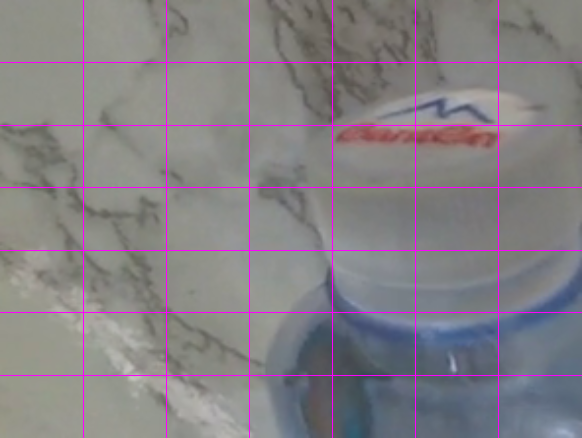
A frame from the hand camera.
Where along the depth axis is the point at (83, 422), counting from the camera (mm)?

about 133 mm

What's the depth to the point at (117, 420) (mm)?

about 134 mm

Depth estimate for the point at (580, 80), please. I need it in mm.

about 127 mm

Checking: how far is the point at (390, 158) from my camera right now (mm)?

about 93 mm

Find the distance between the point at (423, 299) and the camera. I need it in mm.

about 92 mm

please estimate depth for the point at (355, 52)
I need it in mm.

about 118 mm

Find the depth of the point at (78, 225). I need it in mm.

about 119 mm

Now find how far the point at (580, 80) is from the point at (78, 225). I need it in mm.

about 81 mm

